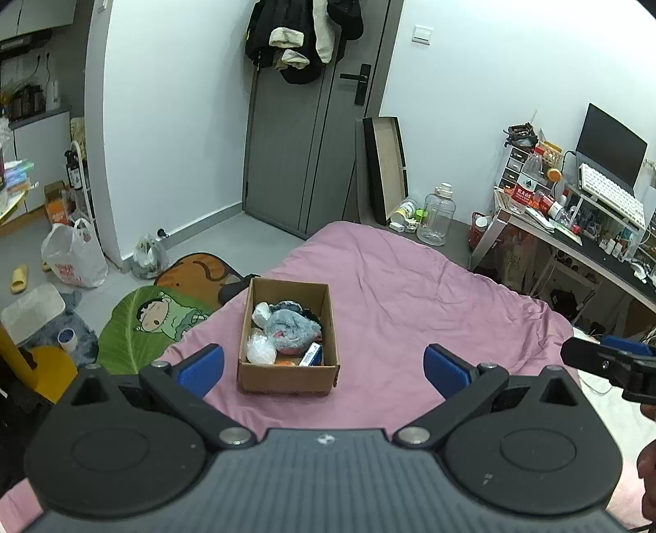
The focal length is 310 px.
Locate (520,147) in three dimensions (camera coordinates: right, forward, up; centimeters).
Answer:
(75.0, 92.5, 48.7)

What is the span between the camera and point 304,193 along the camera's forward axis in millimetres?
1671

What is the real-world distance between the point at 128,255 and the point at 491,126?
69.34 inches

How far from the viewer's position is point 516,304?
0.777m

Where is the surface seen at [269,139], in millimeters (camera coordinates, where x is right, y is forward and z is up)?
(-314, 1612, 769)

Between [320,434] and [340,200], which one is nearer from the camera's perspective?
[320,434]

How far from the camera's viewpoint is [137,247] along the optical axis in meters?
1.221

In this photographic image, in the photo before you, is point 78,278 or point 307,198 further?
point 307,198

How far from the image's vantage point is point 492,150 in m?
1.084

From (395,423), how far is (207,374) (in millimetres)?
438

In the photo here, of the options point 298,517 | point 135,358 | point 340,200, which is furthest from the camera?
point 340,200

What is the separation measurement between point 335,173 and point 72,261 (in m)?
1.353

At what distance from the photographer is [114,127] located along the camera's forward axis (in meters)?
0.922

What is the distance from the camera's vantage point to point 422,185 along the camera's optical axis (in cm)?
133.3

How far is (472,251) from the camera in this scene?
3.584 feet

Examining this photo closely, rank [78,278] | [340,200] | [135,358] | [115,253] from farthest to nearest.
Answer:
1. [340,200]
2. [115,253]
3. [78,278]
4. [135,358]

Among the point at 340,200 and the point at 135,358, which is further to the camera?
the point at 340,200

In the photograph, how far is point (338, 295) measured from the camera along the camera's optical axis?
716 mm

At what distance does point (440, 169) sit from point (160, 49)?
1.358 meters

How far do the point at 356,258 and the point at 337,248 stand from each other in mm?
64

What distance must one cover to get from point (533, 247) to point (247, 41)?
64.59 inches

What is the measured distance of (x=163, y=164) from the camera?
1250 mm

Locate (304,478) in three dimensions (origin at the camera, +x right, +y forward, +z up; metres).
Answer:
(-0.004, 0.048, -0.038)
